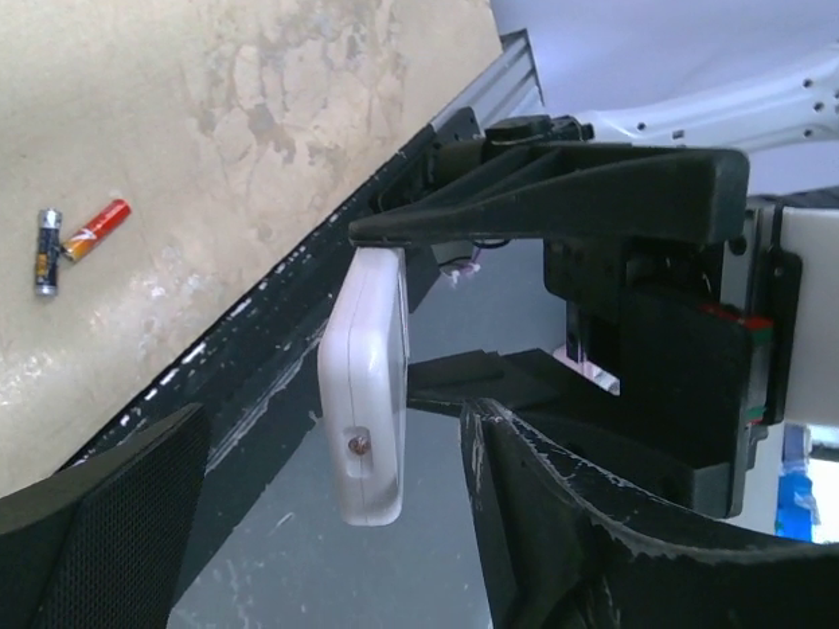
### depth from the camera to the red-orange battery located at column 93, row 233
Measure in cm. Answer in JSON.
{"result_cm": 29.7}

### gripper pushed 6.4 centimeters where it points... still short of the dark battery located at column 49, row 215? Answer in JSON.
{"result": true}

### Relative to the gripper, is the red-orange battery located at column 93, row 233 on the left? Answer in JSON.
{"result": true}

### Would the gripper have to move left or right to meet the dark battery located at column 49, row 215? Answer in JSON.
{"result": "left"}

